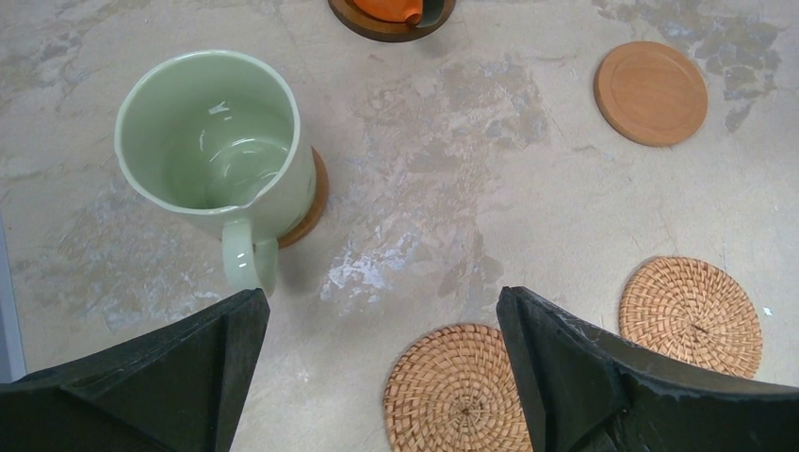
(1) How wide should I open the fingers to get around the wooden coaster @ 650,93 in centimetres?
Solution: 9.0 centimeters
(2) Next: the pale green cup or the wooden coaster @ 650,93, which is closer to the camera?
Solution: The pale green cup
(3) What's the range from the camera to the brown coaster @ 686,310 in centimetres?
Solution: 27.8 centimeters
